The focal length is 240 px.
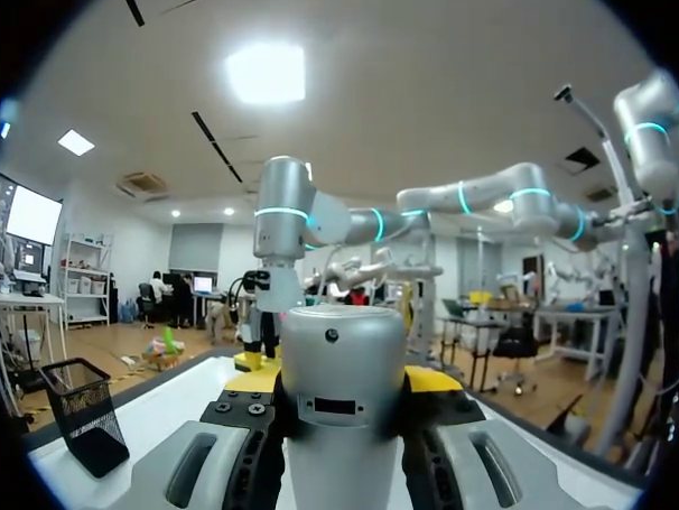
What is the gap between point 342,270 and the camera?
1.71 m

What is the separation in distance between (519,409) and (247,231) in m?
5.31

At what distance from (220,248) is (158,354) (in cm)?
327.5

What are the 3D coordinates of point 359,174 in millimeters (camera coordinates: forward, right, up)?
(3309, 278, 1175)

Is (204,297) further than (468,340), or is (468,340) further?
(204,297)

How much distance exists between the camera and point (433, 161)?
2769 mm

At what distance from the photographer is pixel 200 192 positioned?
12.126ft

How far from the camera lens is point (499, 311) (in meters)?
3.42

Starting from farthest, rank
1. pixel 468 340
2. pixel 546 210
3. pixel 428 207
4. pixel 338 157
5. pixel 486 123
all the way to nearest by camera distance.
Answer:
1. pixel 468 340
2. pixel 338 157
3. pixel 486 123
4. pixel 428 207
5. pixel 546 210

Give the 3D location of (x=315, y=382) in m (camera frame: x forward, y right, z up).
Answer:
(0.070, -0.008, -0.042)

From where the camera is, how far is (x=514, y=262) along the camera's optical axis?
4628mm

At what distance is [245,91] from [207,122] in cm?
76.8

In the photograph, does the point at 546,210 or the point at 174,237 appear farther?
the point at 174,237

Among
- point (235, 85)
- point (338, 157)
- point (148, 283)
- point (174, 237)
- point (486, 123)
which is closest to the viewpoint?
point (235, 85)

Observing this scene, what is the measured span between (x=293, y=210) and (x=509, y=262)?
5.91 metres

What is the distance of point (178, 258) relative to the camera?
4498 millimetres

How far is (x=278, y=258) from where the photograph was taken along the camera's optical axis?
40.6 cm

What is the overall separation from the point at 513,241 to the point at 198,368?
20.565 ft

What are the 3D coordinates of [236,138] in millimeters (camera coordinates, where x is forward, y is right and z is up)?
(2371, -1208, 1381)

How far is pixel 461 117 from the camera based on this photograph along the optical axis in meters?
1.85

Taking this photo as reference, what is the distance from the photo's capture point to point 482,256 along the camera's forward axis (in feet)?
14.13

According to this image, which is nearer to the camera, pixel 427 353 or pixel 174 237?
pixel 427 353

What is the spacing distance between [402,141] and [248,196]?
2.84 metres
